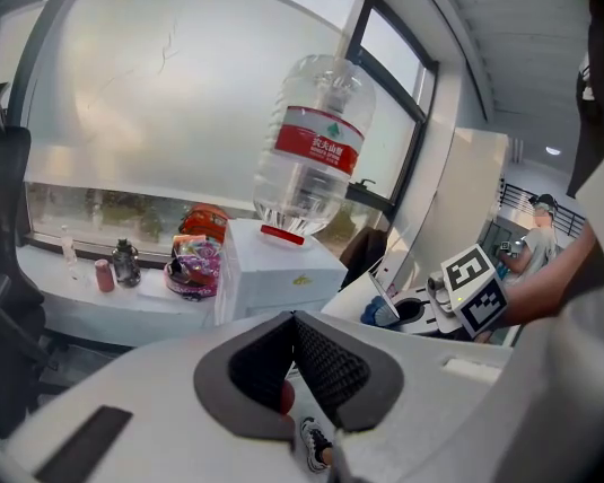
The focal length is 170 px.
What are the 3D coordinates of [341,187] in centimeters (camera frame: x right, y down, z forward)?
(9.4, -12.6, 38.6)

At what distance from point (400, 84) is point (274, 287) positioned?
1526 millimetres

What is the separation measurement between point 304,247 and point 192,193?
664mm

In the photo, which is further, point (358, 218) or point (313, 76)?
point (358, 218)

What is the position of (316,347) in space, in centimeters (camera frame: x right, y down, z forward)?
(0.8, 5.4, 8.1)

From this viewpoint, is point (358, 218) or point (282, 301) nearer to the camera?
point (282, 301)

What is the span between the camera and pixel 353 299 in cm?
21.8

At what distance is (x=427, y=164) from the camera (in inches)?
44.64

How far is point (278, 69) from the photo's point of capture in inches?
23.91

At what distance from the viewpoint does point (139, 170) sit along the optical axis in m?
0.56

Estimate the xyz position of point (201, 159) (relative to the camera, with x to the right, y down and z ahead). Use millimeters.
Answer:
(-478, -383, 679)

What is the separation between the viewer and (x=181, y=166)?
0.65 meters

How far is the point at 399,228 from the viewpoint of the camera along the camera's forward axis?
1342mm

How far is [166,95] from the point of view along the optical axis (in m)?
0.47

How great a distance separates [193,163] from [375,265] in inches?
49.72

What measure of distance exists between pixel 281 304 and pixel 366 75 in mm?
591

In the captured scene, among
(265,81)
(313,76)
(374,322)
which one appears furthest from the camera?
(265,81)

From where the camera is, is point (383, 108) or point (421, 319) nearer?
point (421, 319)

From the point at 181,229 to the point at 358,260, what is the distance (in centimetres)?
109.2

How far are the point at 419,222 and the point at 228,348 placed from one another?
1.50 meters

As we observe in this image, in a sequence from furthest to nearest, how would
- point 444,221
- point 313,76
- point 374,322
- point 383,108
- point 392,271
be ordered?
point 392,271
point 444,221
point 383,108
point 313,76
point 374,322

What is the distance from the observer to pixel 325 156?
0.32 m

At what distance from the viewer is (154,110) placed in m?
0.47
